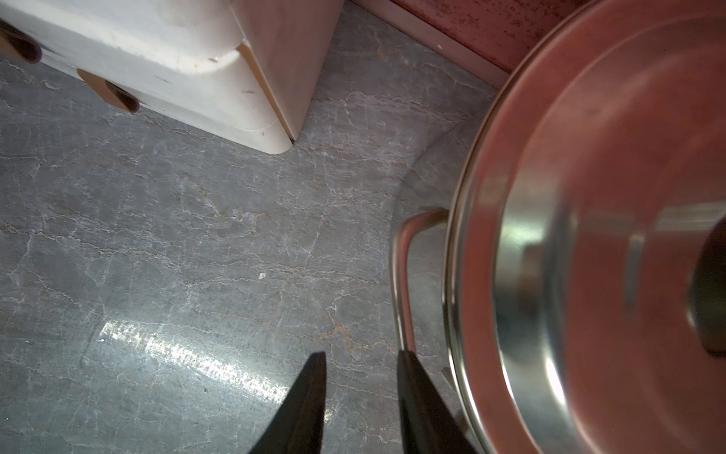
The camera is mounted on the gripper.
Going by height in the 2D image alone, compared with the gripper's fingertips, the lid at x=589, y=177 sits higher.
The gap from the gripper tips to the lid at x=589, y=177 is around 0.12 m.
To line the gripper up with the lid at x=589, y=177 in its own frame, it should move 0.09 m right and 0.06 m up.
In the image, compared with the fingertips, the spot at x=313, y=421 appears lower.
